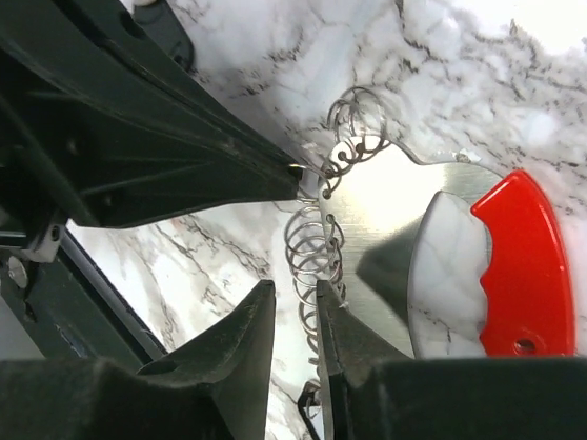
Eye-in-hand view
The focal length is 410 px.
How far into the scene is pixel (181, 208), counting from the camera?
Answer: It's about 6.5 in away.
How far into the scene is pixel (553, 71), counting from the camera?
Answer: It's about 4.7 in away.
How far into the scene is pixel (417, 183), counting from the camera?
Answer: It's about 6.0 in away.
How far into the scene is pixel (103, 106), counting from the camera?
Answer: It's about 4.6 in away.
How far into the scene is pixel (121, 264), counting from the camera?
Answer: It's about 11.2 in away.
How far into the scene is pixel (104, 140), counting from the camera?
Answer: It's about 5.6 in away.
